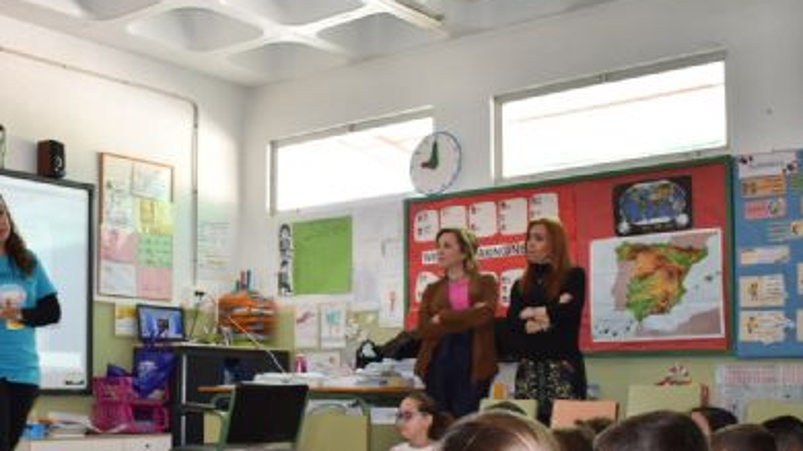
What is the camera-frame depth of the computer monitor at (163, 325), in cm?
639.5
